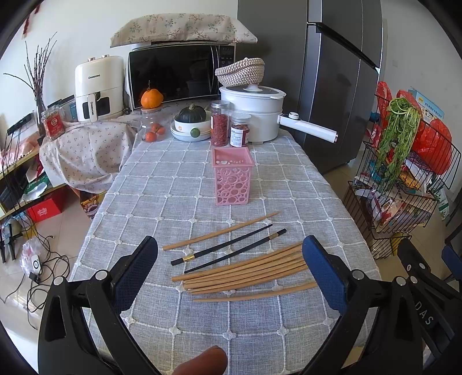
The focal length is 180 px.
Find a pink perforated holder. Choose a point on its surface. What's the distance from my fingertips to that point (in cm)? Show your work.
Where the fingertips would meet: at (230, 234), depth ~ 13.1 cm
Pink perforated holder: at (230, 166), depth ~ 31.6 cm
Ahead = object depth - fingertip depth = 31.6 - 13.1 = 18.5 cm
Right of the fingertips ~ -0.1 cm
Down from the fingertips ~ -7.5 cm
Distance = sqrt(ahead**2 + right**2 + down**2) = sqrt(18.5**2 + (-0.1)**2 + (-7.5)**2) = 20.0 cm
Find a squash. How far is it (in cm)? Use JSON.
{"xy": [193, 113], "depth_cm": 57.2}
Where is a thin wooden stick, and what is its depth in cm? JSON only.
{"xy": [259, 219], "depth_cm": 34.5}
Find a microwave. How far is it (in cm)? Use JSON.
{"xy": [180, 69], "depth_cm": 57.9}
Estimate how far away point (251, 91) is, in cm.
53.9
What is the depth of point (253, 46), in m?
0.726
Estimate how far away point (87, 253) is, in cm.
24.7
